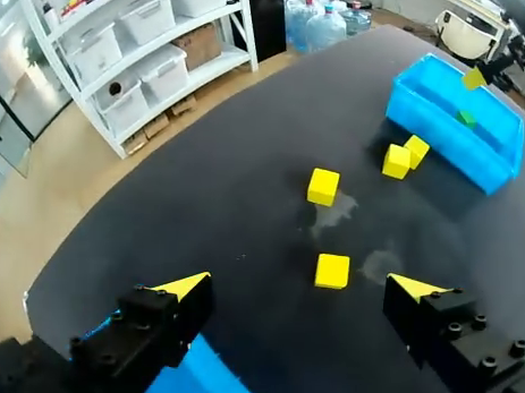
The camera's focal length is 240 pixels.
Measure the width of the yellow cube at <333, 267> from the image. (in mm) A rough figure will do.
32

